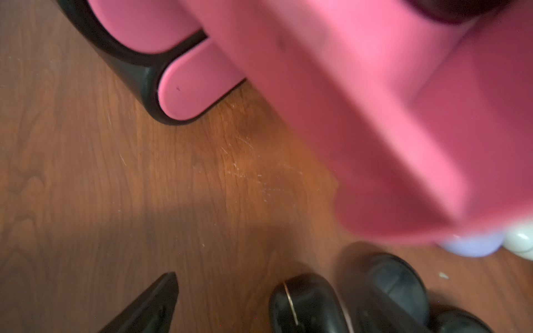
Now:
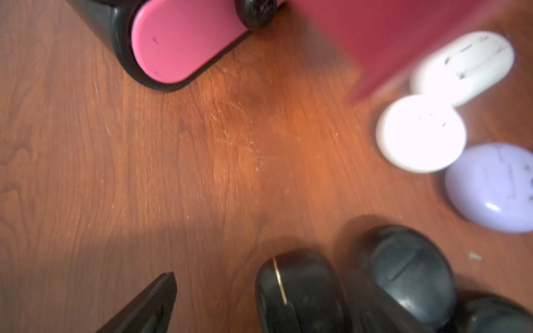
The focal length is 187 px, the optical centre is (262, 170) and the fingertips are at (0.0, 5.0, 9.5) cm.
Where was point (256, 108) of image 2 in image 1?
[262, 143]
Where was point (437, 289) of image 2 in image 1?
[416, 305]
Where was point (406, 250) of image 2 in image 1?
[391, 275]
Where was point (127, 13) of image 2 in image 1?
[156, 70]
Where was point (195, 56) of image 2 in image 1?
[209, 96]
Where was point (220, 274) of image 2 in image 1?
[235, 297]
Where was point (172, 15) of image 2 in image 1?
[195, 68]
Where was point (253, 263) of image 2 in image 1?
[264, 287]
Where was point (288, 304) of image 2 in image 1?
[300, 324]
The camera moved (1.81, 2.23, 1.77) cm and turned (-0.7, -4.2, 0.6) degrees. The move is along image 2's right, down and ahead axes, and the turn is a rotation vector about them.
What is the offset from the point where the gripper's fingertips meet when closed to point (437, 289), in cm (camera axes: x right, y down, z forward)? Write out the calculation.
In image 1: (416, 305)
Lens distortion: small, but non-square pixels can throw off triangulation
Depth by eye: about 9.6 cm
Right of the camera: about 9.0 cm
Down from the camera: about 5.7 cm
From the fingertips = (right, down, depth) - fingertips = (9.0, 5.7, 9.6) - (0.0, 5.0, 9.5) = (9.0, 0.7, 0.1) cm
Between the fingers? no
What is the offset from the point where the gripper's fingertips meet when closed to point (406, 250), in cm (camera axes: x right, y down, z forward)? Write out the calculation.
In image 1: (391, 275)
Lens distortion: small, but non-square pixels can throw off triangulation
Depth by eye: about 10.1 cm
Right of the camera: about 7.8 cm
Down from the camera: about 4.1 cm
From the fingertips = (right, down, depth) - fingertips = (7.8, 4.1, 10.1) - (0.0, 5.0, 9.5) = (7.8, -0.9, 0.6) cm
Between the fingers? no
